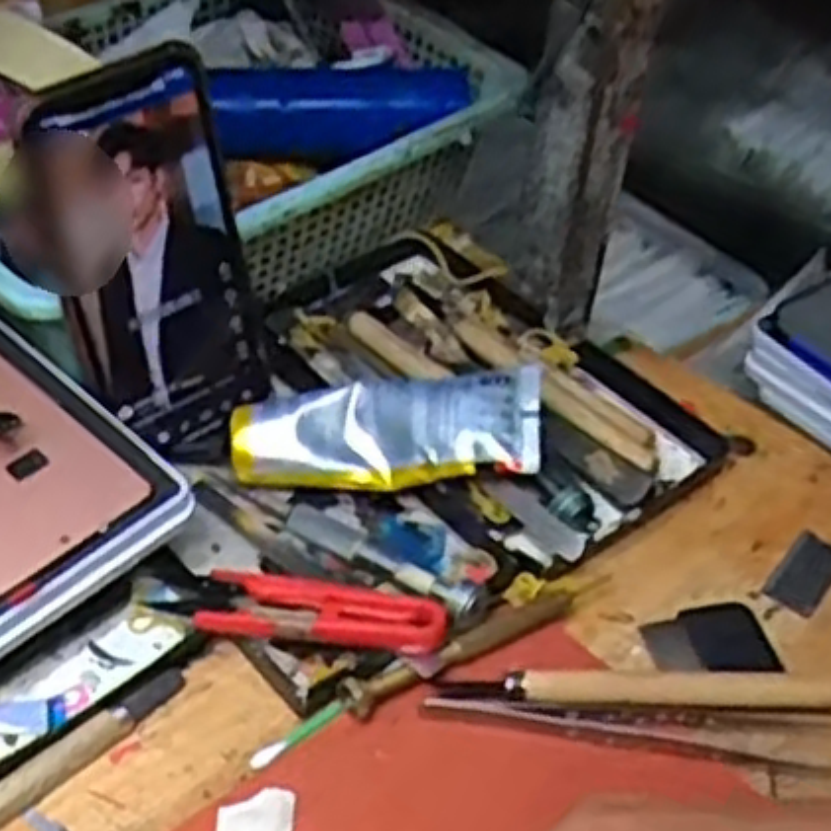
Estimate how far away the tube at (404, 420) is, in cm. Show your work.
Opposite edges: (230, 450), (540, 420)
True size parallel to the image plane ≈ 11.7 cm
Size in pixels = sqrt((540 - 230)^2 + (450 - 420)^2) = 311 px
Focal length ≈ 1250 px
Distance from the camera = focal length * true size / size in pixels = 1250 * 11.7 / 311 = 47.0 cm
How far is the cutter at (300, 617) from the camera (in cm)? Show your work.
Opposite edges: (149, 602), (449, 633)
True size parallel to the image plane ≈ 10.4 cm
Size in pixels = sqrt((449 - 149)^2 + (633 - 602)^2) = 302 px
Distance from the camera = focal length * true size / size in pixels = 1250 * 10.4 / 302 = 43.0 cm
